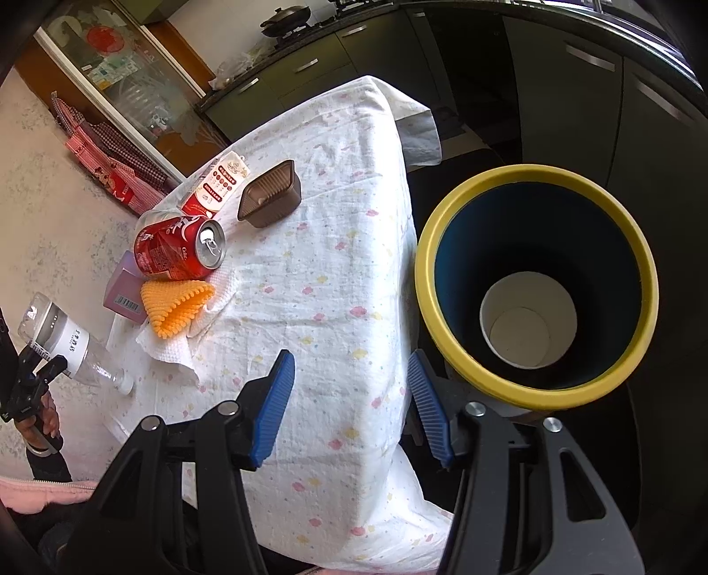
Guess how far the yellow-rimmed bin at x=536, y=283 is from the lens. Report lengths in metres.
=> 0.294 m
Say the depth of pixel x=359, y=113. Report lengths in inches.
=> 12.2 in
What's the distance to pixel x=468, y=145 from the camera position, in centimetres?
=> 113.0 cm
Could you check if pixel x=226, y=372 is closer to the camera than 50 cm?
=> yes
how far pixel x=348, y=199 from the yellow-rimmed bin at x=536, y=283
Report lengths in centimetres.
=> 26.0 cm
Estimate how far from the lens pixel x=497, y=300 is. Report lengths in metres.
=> 0.318 m
